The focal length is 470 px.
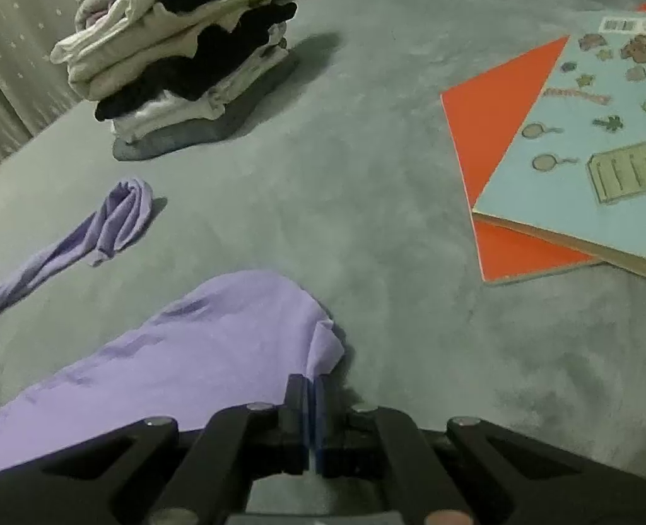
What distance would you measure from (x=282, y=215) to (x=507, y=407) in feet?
0.55

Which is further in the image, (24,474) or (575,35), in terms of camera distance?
(575,35)

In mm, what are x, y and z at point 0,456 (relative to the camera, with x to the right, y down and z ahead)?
(-164, 98, 184)

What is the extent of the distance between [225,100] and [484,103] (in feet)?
0.84

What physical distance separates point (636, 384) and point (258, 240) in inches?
7.61

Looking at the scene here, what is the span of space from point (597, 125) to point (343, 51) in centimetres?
32.7

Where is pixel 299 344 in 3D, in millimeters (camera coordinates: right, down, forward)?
(-8, 29, 169)

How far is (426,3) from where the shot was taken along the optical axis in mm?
431

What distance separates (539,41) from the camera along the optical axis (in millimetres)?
278

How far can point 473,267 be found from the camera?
0.582ft

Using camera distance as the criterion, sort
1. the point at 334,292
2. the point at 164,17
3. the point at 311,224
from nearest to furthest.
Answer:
the point at 334,292 → the point at 311,224 → the point at 164,17

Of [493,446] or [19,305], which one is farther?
[19,305]

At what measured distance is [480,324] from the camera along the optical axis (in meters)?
0.16

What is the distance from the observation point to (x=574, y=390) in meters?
0.13

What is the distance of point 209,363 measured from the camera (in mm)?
181

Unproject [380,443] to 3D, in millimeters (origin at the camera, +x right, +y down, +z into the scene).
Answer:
(11, 35, 86)

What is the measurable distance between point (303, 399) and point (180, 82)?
346mm

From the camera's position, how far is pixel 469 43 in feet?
1.07

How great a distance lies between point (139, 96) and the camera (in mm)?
422

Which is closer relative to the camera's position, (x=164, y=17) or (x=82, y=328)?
(x=82, y=328)

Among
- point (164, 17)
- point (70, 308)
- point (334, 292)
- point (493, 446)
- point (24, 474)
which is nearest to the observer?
point (24, 474)

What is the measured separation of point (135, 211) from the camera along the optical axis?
0.34 metres

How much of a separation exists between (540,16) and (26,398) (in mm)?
442
